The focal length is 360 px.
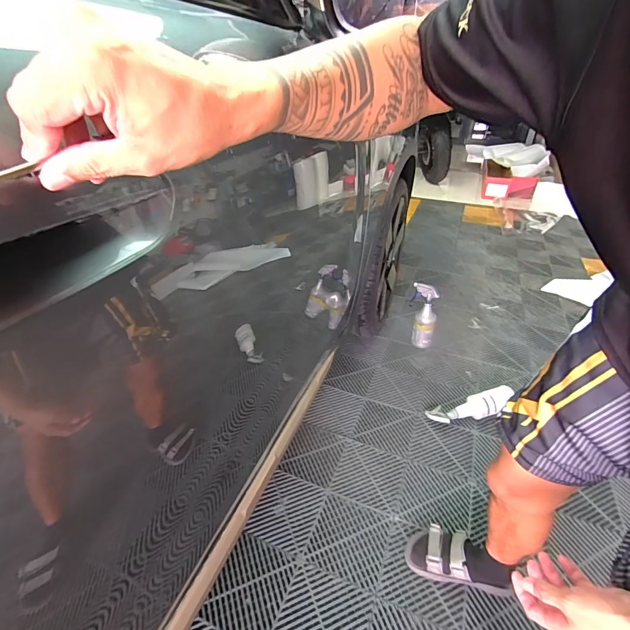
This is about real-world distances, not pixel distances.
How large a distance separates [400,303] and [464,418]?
0.905 metres

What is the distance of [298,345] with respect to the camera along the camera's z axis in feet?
3.751

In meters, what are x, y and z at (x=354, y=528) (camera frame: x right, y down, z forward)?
(0.112, 0.606, 1.022)

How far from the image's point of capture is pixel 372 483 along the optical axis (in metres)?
1.146

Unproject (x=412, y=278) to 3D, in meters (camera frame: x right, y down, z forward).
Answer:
(0.629, -0.232, 2.317)

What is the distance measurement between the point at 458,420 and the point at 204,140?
1.350m

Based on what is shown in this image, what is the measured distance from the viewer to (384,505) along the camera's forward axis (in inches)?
42.59

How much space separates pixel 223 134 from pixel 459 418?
1340mm

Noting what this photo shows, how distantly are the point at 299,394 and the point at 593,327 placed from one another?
723 mm

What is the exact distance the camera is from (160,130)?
0.613 feet

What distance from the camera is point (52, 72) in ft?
0.507

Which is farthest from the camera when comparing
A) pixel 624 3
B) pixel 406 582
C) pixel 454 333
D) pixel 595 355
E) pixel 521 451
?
pixel 454 333

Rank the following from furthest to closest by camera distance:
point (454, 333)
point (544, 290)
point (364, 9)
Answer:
point (544, 290), point (454, 333), point (364, 9)

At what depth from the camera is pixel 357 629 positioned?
835 millimetres

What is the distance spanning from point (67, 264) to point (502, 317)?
2.082 meters

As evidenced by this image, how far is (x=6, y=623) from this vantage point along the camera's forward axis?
1.462 feet

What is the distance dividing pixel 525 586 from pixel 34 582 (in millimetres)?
645

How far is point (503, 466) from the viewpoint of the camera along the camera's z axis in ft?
1.916

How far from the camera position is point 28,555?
502mm

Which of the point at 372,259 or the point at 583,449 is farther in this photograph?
the point at 372,259

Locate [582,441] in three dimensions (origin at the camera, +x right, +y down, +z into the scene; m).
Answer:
(0.351, 0.166, 0.472)

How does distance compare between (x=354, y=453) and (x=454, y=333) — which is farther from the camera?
(x=454, y=333)

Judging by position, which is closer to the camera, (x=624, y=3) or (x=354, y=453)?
(x=624, y=3)
